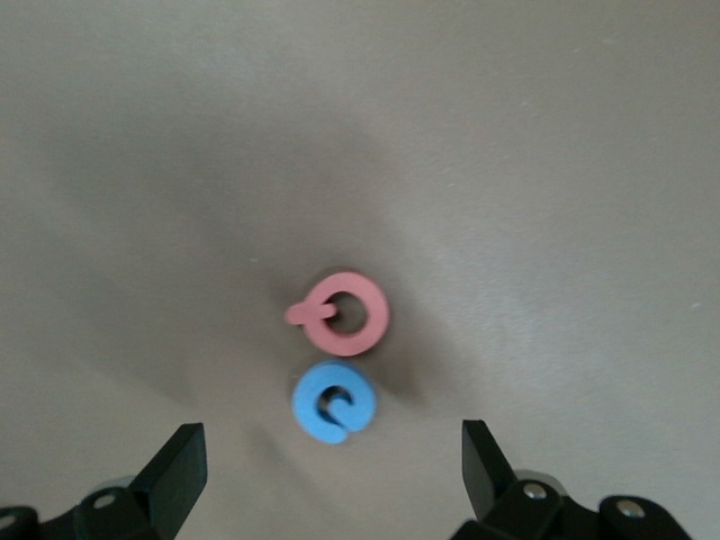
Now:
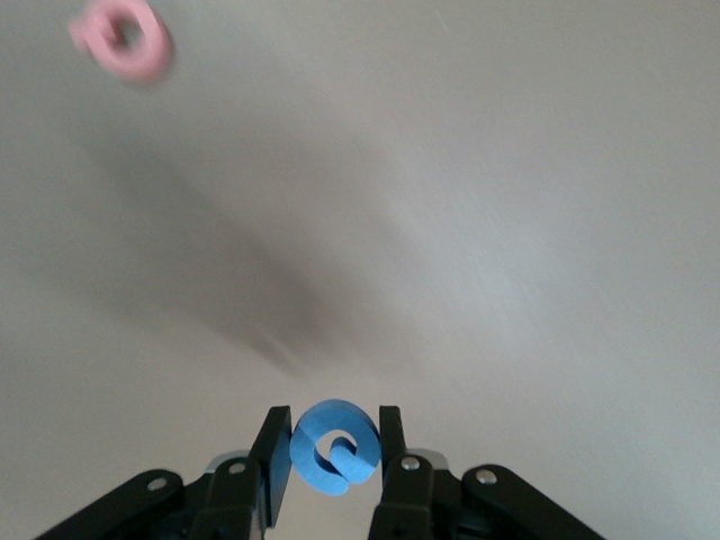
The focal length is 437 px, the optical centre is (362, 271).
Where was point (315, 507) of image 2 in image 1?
out of view
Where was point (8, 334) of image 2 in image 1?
out of view
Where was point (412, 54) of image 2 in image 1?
[657, 341]
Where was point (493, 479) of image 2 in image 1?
on the gripper
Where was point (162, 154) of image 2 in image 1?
[366, 435]
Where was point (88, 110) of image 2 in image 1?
[288, 386]
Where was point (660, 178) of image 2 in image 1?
out of view
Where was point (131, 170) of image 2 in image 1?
[328, 449]
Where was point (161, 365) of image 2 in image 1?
out of view
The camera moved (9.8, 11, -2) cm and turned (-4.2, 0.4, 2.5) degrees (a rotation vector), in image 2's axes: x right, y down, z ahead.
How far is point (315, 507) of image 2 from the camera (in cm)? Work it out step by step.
Same point in image 1: out of view, so can't triangulate
Depth ≈ 24.4 cm
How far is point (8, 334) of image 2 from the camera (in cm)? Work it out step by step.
Same point in image 1: out of view, so can't triangulate
Depth ≈ 22.1 cm
